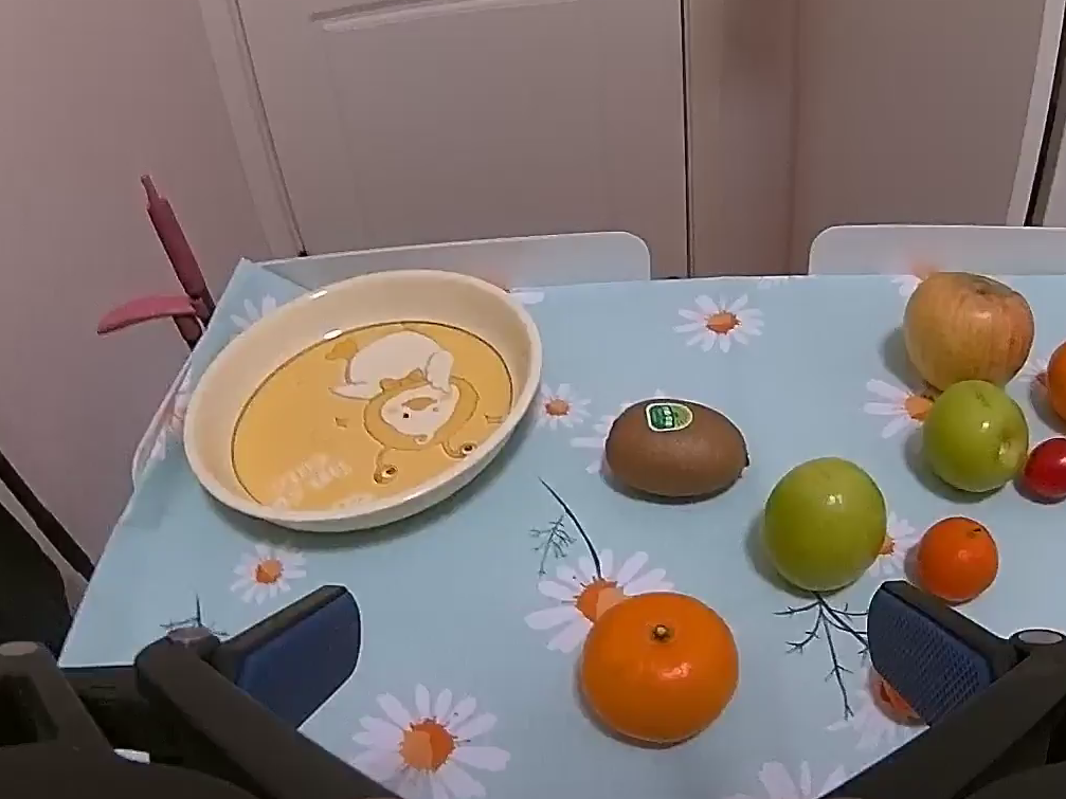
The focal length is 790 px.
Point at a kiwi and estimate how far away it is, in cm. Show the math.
Pixel: (679, 450)
Endpoints: (606, 438), (747, 461)
Apparent span = √((747 - 606)² + (461 - 438)²) = 143 px
Actual span ≈ 6.6 cm
Depth = focal length · actual span / apparent span = 790 · 6.6 / 143 = 36.5 cm
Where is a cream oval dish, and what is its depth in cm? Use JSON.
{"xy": [367, 398], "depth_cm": 43.3}
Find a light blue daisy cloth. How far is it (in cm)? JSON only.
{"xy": [479, 598], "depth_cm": 33.8}
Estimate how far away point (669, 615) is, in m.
0.28
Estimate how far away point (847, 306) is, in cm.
47.6
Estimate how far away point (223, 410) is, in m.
0.41
